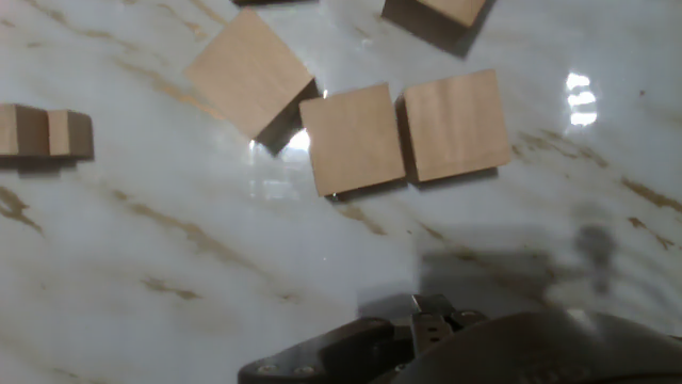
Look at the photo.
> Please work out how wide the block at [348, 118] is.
Side to side, the width of the block at [348, 118] is about 5.7cm.
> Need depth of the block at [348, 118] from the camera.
Seen from the camera, the block at [348, 118] lies at a depth of 30.4cm.
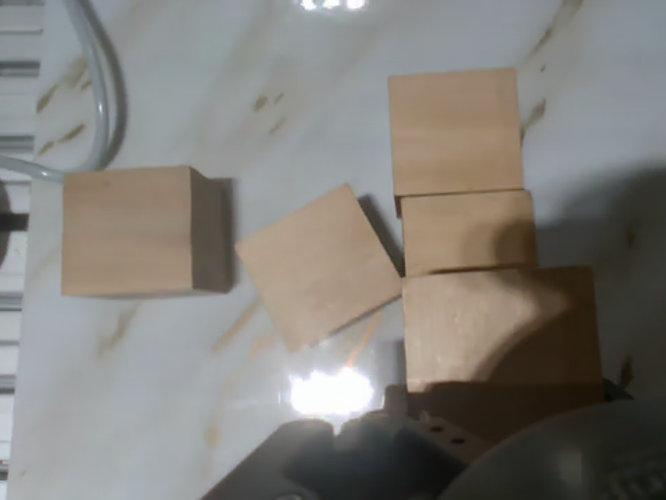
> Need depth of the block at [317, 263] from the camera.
Seen from the camera, the block at [317, 263] lies at a depth of 28.6cm.
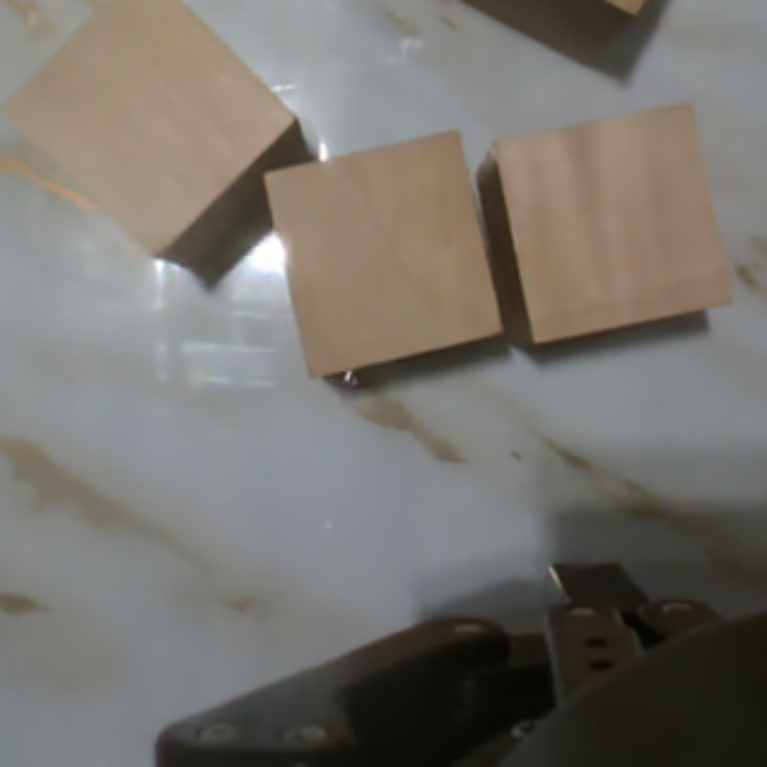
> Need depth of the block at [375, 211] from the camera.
Seen from the camera, the block at [375, 211] lies at a depth of 31.0cm.
